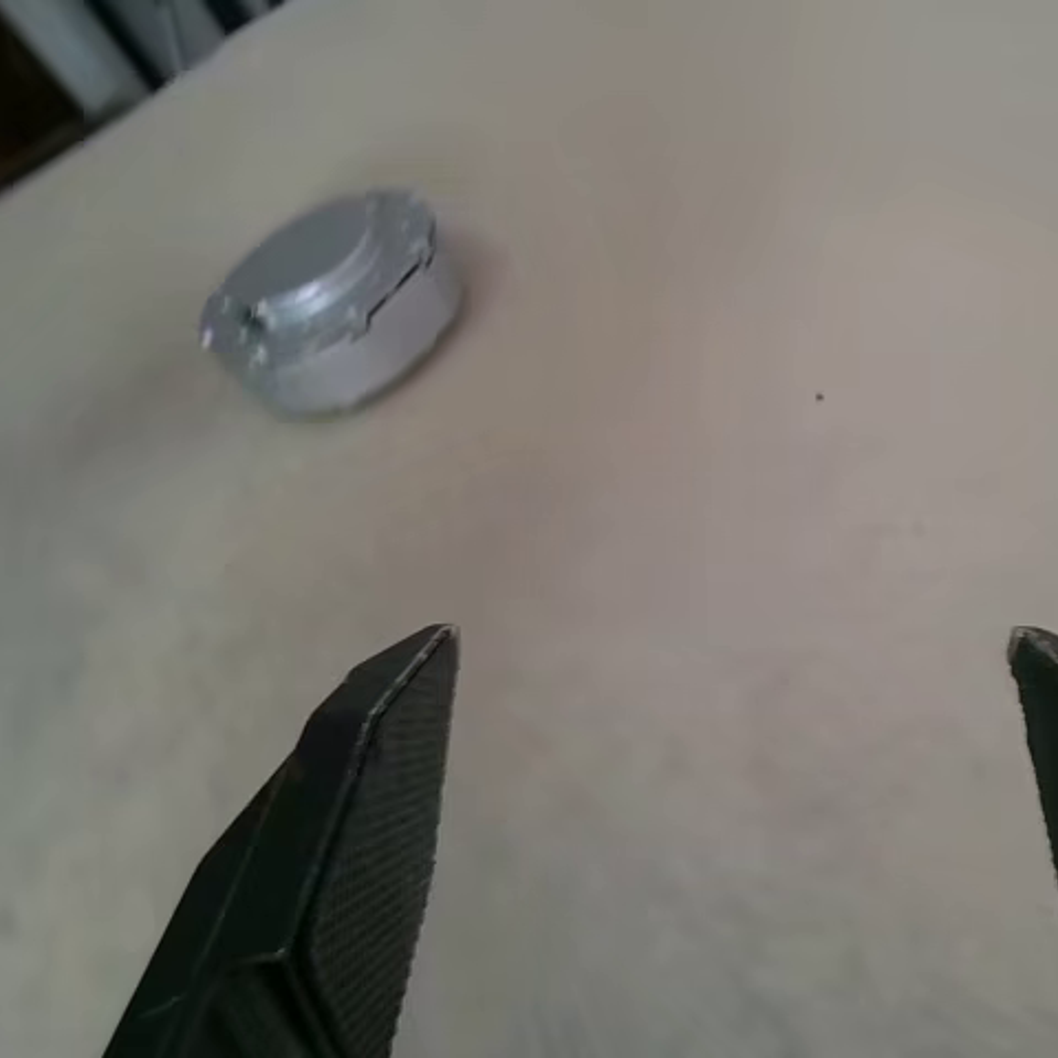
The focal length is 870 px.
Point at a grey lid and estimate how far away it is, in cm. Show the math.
Position in the image: (307, 292)
Endpoints: (238, 361), (404, 194)
Size in pixels = √((404 − 238)² + (361 − 194)²) = 235 px
Actual size ≈ 8.1 cm
Distance from the camera = focal length × actual size / size in pixels = 870 × 8.1 / 235 = 30.0 cm
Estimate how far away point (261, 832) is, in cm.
6.9
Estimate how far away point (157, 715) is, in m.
0.244
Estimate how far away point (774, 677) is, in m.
0.185
